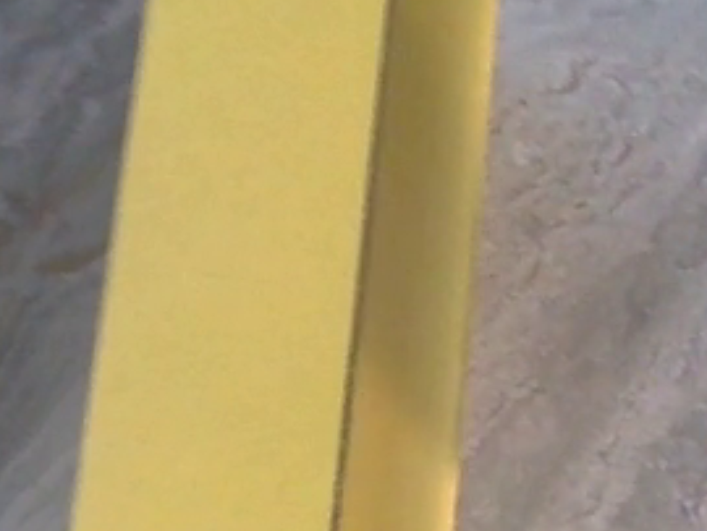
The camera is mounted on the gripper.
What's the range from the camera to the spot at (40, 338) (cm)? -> 23.8 centimeters.
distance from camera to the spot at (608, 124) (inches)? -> 9.8 inches.
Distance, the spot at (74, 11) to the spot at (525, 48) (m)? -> 0.111 meters.
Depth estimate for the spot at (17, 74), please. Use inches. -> 10.0 inches.
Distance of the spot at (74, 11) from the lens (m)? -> 0.258 meters.
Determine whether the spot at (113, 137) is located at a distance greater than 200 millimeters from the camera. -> Yes.
